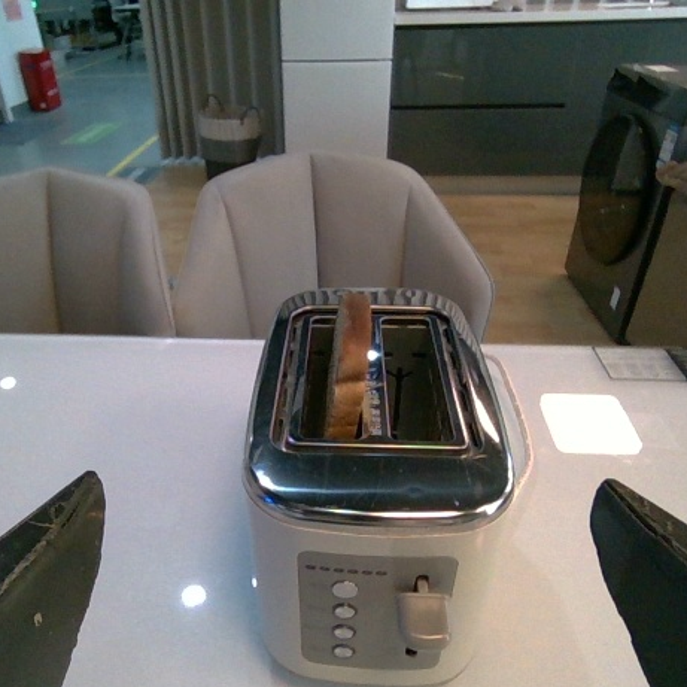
Input: Up or down from the gripper's aim in the wrist cam: how far to the chrome-topped toaster @ (379, 525)? Use m.
Output: I'd say 0.149 metres down.
Input: Am I, at my fingertips, closer than 0.6 metres to the bread slice @ (352, 328)? Reply YES or NO.
Output: YES
Input: Which side of the fingers is the chrome-topped toaster @ (379, 525) on, and how far over? Use m.
Output: Approximately 0.032 metres to the right.
Input: find the forward offset of the chrome-topped toaster @ (379, 525) from the fingertips along the approach axis
Use m.
Output: Looks like 0.141 metres.
